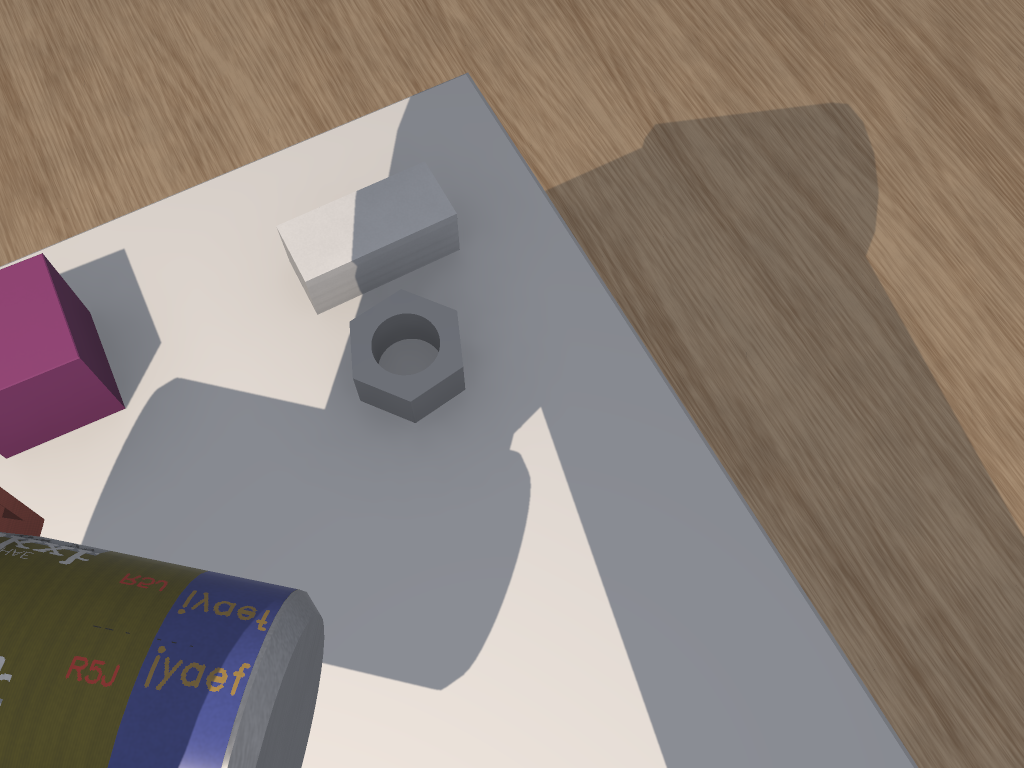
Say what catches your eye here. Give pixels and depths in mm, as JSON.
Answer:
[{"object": "nut", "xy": [397, 327], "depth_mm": 372}]

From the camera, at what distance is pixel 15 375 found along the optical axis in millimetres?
328

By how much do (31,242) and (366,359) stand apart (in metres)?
1.095

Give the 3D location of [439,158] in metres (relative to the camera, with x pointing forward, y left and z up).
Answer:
(0.416, 0.030, 0.092)

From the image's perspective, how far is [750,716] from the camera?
329mm

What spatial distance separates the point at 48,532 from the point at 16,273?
8.9 cm

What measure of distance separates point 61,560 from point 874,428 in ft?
3.655

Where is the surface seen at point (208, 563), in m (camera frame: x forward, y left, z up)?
(0.348, 0.104, -0.061)

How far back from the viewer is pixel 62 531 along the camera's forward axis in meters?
0.352

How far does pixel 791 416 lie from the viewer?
3.919ft

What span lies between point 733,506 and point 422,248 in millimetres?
148

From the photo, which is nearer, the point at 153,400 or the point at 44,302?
the point at 44,302

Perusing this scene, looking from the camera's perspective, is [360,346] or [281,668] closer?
[281,668]

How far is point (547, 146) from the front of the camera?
134.8 cm

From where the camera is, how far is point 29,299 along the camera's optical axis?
339 millimetres

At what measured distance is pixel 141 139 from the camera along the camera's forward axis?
1.350 m

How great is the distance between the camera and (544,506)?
1.170 ft

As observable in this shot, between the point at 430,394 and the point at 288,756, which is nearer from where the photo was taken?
the point at 288,756
